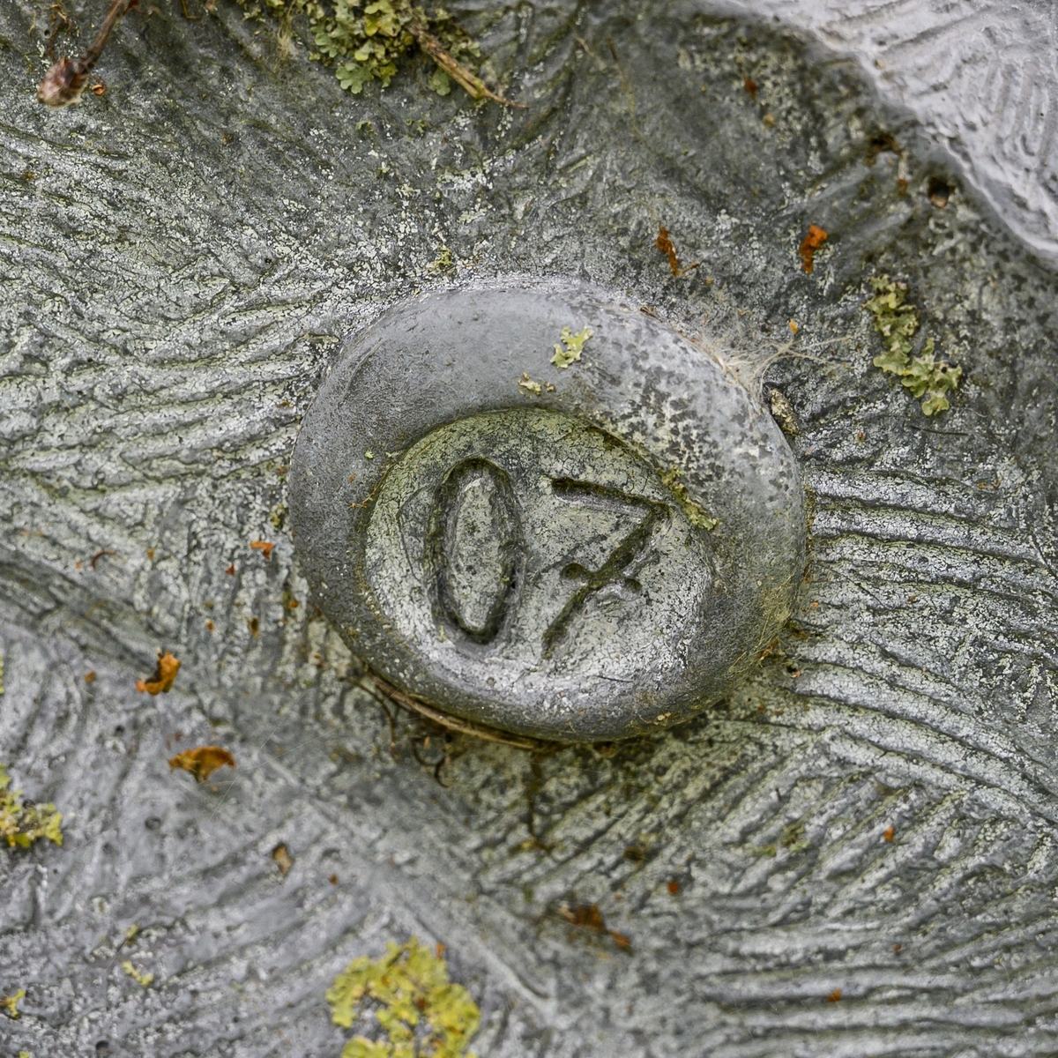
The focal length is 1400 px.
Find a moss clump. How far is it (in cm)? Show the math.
Location: (900, 347)
Edges: (873, 279), (942, 411)
Apparent size = sqrt((942 - 873)**2 + (411 - 279)**2) = 149 px
True size ~ 2.0 cm
Distance = focal length * true size / apparent size = 1400 * 2.0 / 149 = 18.8 cm
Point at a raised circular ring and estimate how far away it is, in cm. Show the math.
Location: (545, 513)
Edges: (303, 424), (790, 602)
Apparent size = sqrt((790 - 303)**2 + (602 - 424)**2) = 519 px
True size ~ 6.9 cm
Distance = focal length * true size / apparent size = 1400 * 6.9 / 519 = 18.6 cm
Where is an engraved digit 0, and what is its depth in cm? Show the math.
Location: (474, 549)
Edges: (474, 640), (476, 458)
Apparent size = sqrt((476 - 474)**2 + (640 - 458)**2) = 182 px
True size ~ 2.5 cm
Distance = focal length * true size / apparent size = 1400 * 2.5 / 182 = 19.2 cm
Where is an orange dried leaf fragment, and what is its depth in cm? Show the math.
Location: (592, 921)
Edges: (560, 905), (630, 943)
Apparent size = sqrt((630 - 560)**2 + (943 - 905)**2) = 80 px
True size ~ 1.2 cm
Distance = focal length * true size / apparent size = 1400 * 1.2 / 80 = 21.0 cm
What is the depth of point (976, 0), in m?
0.174
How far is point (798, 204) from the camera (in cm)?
18.1
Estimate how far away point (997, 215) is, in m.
0.175
